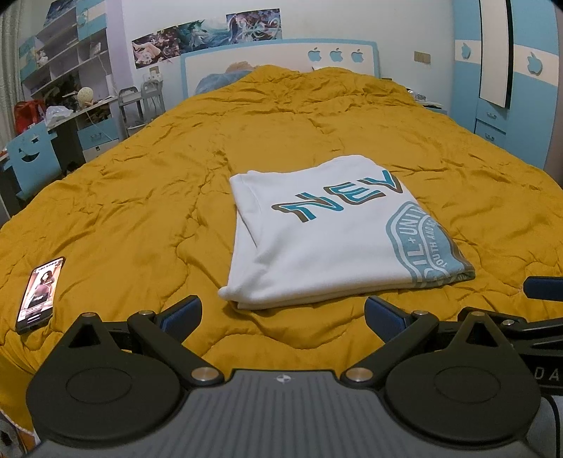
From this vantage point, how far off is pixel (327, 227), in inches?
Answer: 11.3 in
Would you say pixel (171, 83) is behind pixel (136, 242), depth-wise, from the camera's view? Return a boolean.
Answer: true
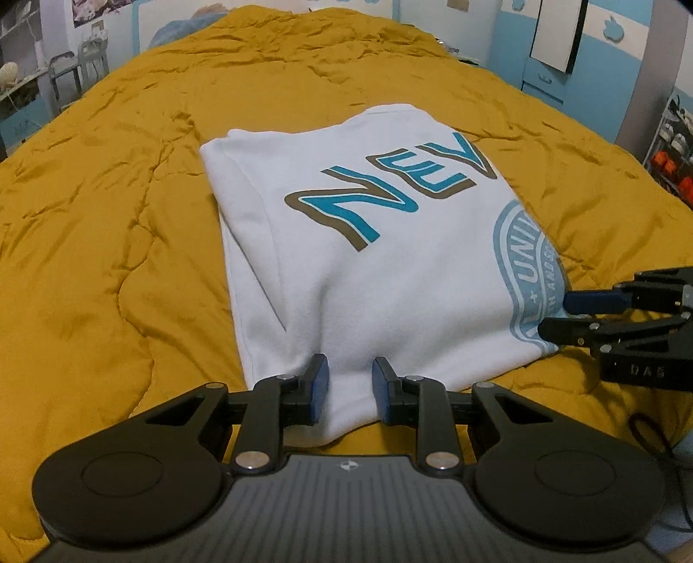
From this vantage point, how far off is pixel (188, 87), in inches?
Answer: 23.9 in
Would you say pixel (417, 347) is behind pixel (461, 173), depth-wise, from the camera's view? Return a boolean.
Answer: false
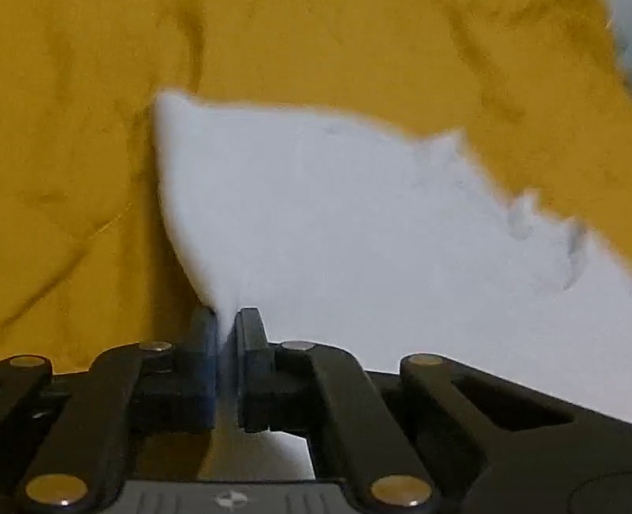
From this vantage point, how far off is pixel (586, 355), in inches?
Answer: 14.6 in
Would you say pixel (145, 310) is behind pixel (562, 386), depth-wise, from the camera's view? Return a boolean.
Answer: false
